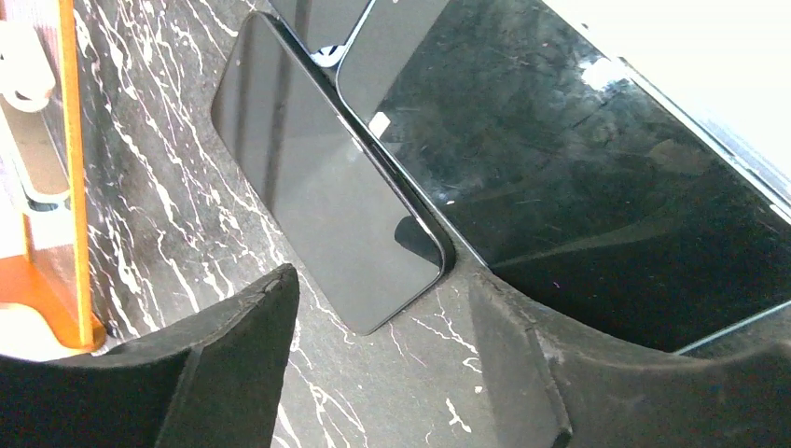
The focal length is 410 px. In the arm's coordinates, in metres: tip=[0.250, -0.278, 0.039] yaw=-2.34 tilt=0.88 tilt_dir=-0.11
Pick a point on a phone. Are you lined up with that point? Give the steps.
Phone: at (336, 195)
Going straight down, the gripper lands at: (413, 261)
Offset right in the picture ≈ -0.042 m
Offset up in the picture ≈ 0.023 m
Picture right, in the arm's axes = (cos(yaw), sin(yaw)) = (cos(-2.34), sin(-2.34)) = (-0.696, -0.718)
Picture up, in the arm's axes = (-sin(yaw), cos(yaw)) = (0.718, -0.696)
Move = offset right · picture right + offset up · picture up = -0.042 · (-0.696, -0.718) + 0.023 · (0.718, -0.696) = (0.046, 0.014) m
New position = tip + move = (0.250, -0.278) + (0.046, 0.014) = (0.296, -0.264) m
Distance to move = √(0.046² + 0.014²) = 0.048 m
Lined up (within 0.02 m)? 0.048 ≥ 0.02, so no
